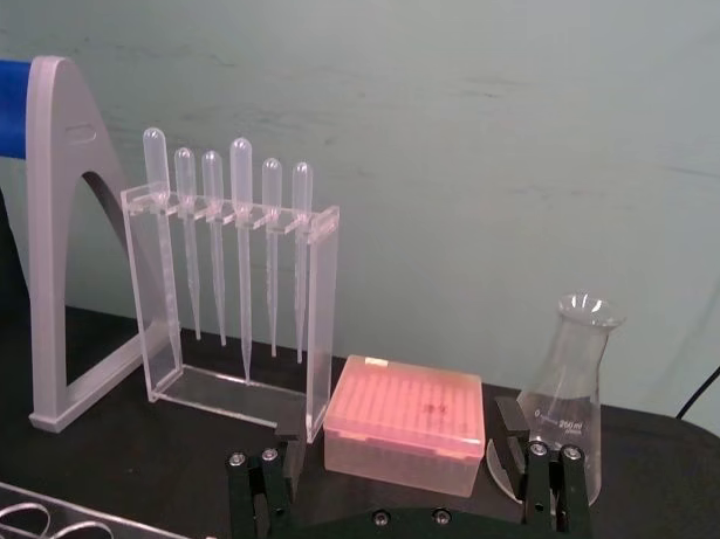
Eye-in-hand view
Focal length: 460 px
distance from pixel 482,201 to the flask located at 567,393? 42.5 cm
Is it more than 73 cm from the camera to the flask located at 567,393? No
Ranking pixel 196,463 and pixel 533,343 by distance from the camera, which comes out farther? Pixel 533,343
